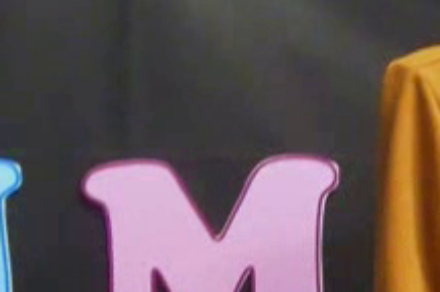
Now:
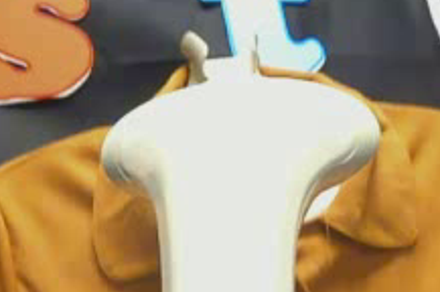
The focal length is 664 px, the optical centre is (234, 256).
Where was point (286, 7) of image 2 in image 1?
out of view
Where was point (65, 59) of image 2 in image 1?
out of view
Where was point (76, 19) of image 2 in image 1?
out of view
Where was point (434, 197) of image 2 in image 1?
out of view
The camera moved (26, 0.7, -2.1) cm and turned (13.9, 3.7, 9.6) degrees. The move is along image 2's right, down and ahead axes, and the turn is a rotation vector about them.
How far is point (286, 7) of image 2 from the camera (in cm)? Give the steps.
Same point in image 1: out of view, so can't triangulate
Depth by eye: about 113.3 cm
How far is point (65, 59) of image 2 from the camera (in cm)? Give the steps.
Same point in image 1: out of view, so can't triangulate
Depth by eye: about 101.8 cm
